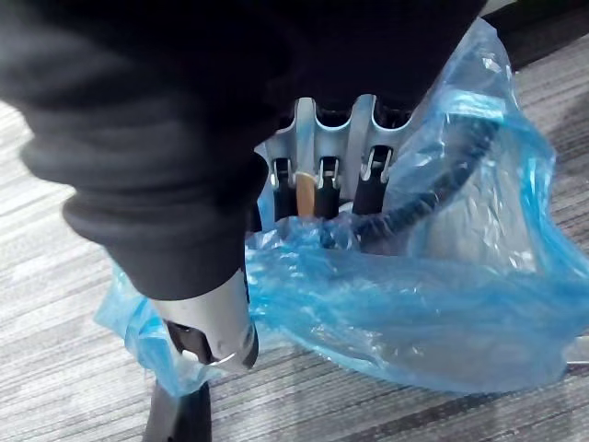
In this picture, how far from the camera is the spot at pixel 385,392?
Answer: 29.1 centimetres.
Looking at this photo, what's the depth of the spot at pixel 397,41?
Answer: 5.6 centimetres.
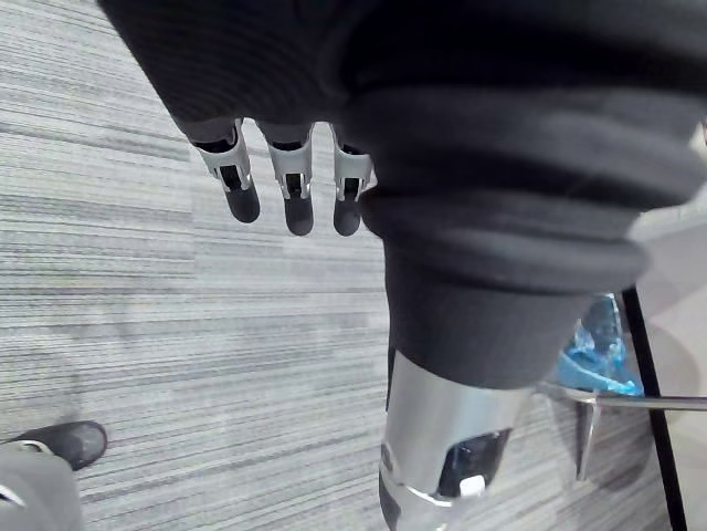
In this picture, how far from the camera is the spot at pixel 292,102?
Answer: 7.5 centimetres.
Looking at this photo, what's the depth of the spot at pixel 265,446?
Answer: 54.1 centimetres.
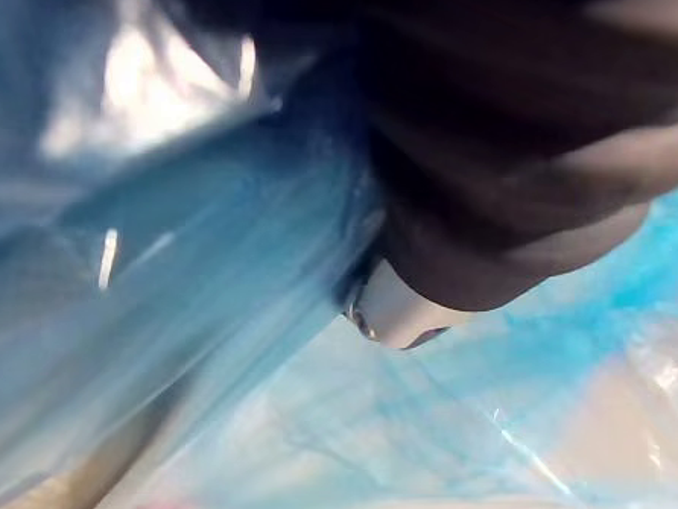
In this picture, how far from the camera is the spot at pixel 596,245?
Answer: 8.1 centimetres.
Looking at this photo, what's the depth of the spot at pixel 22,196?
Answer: 8.2 centimetres.
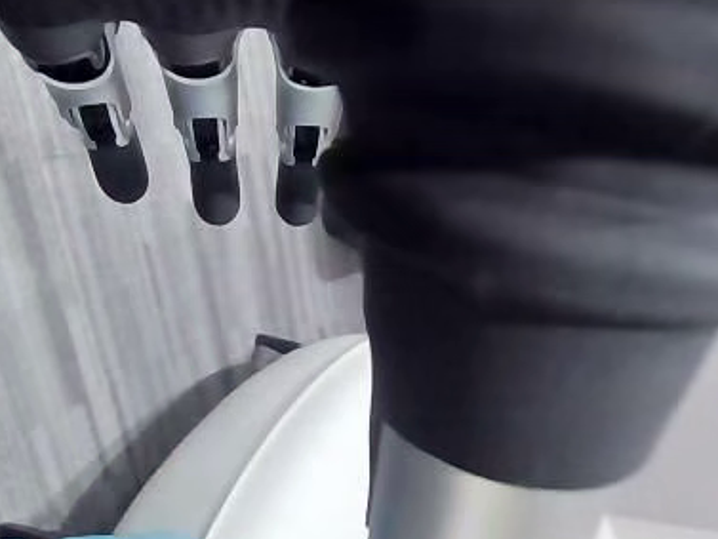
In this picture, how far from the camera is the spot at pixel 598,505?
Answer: 7.1 centimetres.
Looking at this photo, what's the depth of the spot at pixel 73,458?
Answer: 71.0 centimetres.
